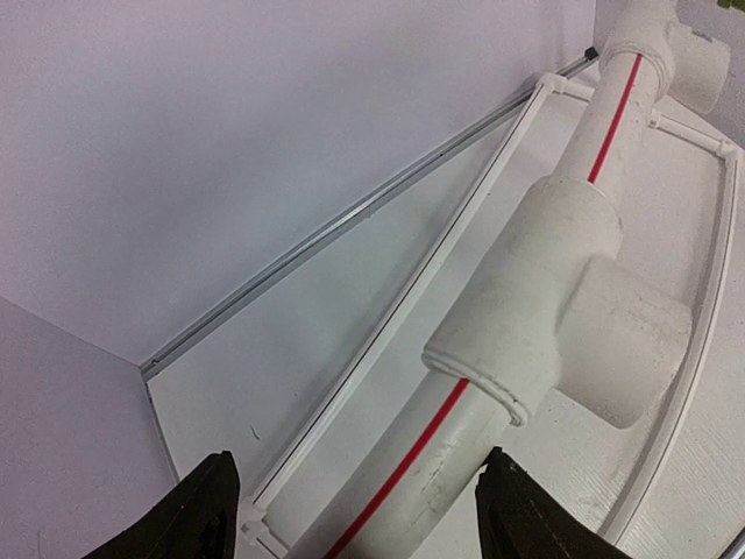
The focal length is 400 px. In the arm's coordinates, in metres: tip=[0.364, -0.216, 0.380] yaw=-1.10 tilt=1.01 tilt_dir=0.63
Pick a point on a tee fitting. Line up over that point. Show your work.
Tee fitting: at (559, 315)
Going straight down, the gripper lands at: (363, 472)
Error right in the image ~ 0.052 m
Error up in the image ~ 0.031 m
Image right, in the arm's axes = (cos(yaw), sin(yaw)) = (cos(-1.10), sin(-1.10)) = (0.454, -0.891)
Image up, in the arm's axes = (-sin(yaw), cos(yaw)) = (0.891, 0.454)
Move = error right * image right + error up * image up = 0.052 * (0.454, -0.891) + 0.031 * (0.891, 0.454) = (0.051, -0.032) m
Goal = tip + move = (0.364, -0.216) + (0.051, -0.032) = (0.415, -0.248) m
Length of the move = sqrt(0.051**2 + (-0.032)**2) = 0.060 m
Lined up before moving (within 0.02 m)? 0.060 >= 0.02, so no
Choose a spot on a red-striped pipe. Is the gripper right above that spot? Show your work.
Red-striped pipe: at (442, 431)
Going straight down, the gripper lands at: (363, 472)
Error right in the image ~ 0.021 m
Error up in the image ~ 0.008 m
Image right, in the arm's axes = (cos(yaw), sin(yaw)) = (cos(-1.10), sin(-1.10)) = (0.454, -0.891)
Image up, in the arm's axes = (-sin(yaw), cos(yaw)) = (0.891, 0.454)
Move = error right * image right + error up * image up = 0.021 * (0.454, -0.891) + 0.008 * (0.891, 0.454) = (0.017, -0.015) m
Goal = tip + move = (0.364, -0.216) + (0.017, -0.015) = (0.381, -0.231) m
Length of the move = sqrt(0.017**2 + (-0.015)**2) = 0.023 m
Lined up (within 0.02 m)? 0.023 >= 0.02, so no
